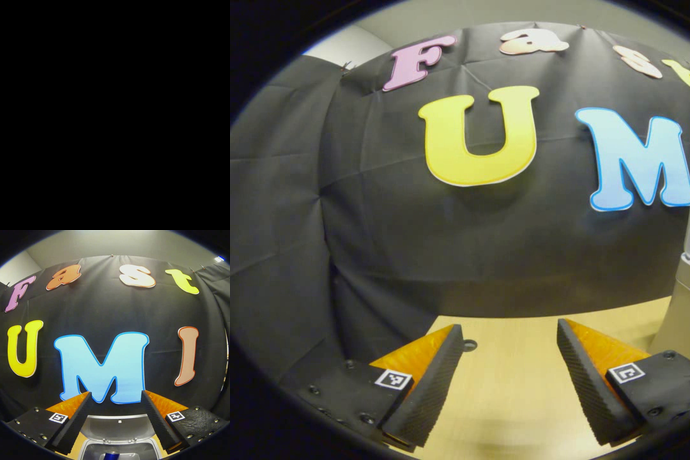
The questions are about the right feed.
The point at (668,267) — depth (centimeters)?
About 35.7 cm.
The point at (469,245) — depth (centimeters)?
About 54.2 cm.
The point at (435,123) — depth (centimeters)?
About 52.0 cm.
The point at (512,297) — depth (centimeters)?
About 53.9 cm.
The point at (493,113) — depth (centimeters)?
About 47.0 cm.
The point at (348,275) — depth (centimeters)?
About 72.2 cm.
